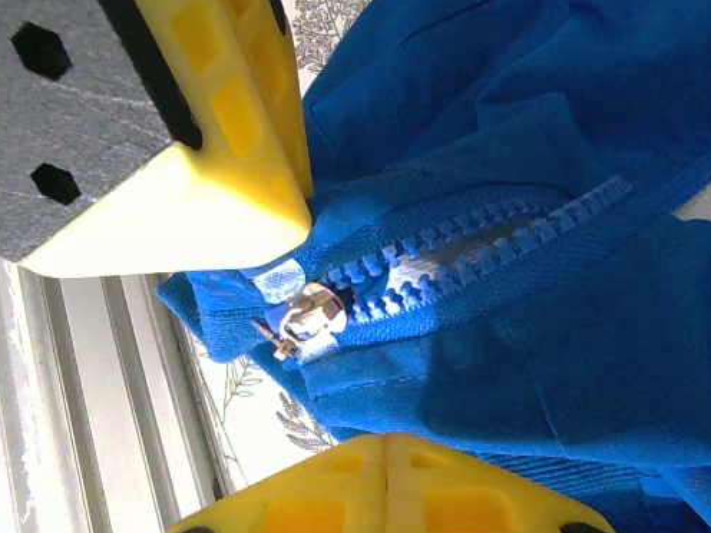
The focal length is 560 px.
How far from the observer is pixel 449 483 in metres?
0.073

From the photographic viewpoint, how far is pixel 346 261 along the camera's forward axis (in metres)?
0.099

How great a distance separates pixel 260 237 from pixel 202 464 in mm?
160

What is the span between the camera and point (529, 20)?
21.1cm

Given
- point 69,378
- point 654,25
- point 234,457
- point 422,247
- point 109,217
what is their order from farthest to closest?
point 69,378 > point 234,457 > point 654,25 > point 422,247 > point 109,217

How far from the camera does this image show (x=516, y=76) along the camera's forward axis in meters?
0.182

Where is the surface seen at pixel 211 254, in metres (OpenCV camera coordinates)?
(-0.023, -0.002, 0.092)

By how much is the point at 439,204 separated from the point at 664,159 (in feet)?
0.448

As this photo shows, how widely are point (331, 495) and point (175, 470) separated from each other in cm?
17.4

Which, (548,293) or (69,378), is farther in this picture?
(69,378)

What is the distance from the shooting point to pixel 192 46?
7.2 cm

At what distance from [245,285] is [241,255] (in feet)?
0.043

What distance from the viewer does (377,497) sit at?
0.070 meters

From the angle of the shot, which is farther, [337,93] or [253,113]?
[337,93]

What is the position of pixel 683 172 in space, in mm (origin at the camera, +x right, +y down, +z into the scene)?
(116, -33, 191)

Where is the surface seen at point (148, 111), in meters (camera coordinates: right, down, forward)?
(-0.022, -0.017, 0.061)

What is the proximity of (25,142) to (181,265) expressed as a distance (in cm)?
3.2

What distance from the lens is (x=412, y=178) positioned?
100 millimetres

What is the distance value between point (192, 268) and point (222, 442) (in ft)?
0.479

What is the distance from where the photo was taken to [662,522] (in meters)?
0.163

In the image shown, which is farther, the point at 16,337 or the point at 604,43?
the point at 16,337

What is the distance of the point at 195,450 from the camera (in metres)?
0.224

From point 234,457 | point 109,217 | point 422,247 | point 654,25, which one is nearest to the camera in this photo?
point 109,217
